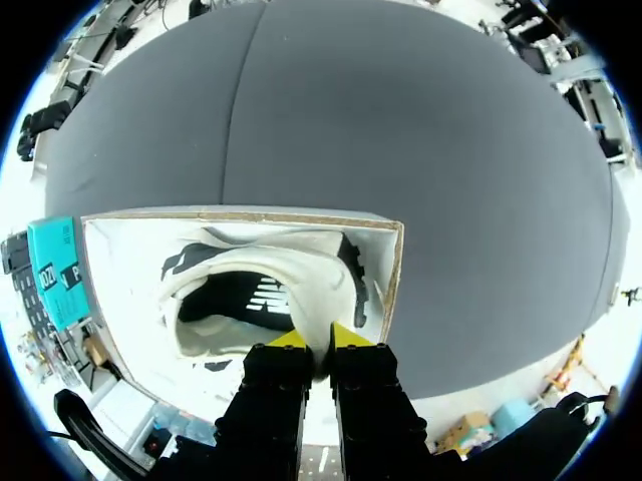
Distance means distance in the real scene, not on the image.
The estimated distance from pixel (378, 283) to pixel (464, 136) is 22.1 cm.
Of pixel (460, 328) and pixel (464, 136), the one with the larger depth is pixel (460, 328).
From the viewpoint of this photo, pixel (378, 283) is 12.6 cm away.
